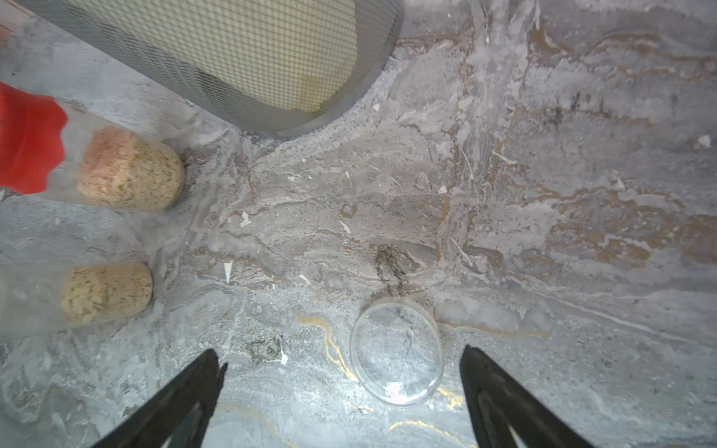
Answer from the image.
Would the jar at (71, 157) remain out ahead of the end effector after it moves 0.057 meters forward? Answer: Yes.
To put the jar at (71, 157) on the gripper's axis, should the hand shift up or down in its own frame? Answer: up
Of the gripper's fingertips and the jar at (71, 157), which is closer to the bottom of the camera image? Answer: The gripper's fingertips.
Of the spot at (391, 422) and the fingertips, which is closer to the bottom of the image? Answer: The spot at (391, 422).
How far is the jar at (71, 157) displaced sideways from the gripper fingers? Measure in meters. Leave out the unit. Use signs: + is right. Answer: -0.204
